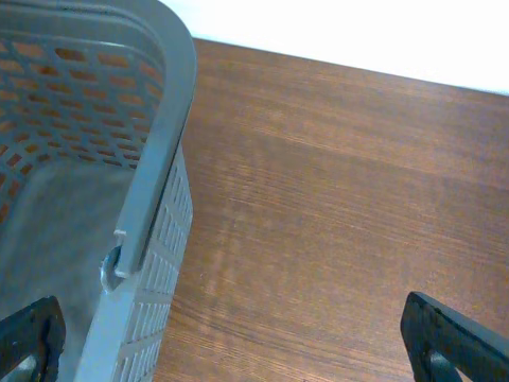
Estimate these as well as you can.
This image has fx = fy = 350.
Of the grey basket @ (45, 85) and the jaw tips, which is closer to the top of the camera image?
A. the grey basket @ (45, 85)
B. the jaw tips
A
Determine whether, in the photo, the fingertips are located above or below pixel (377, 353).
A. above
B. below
A
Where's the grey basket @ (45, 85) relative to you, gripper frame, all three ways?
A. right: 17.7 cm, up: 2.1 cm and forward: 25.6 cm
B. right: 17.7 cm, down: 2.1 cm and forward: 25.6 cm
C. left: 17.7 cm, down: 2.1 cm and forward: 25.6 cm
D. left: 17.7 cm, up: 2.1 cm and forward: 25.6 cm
D
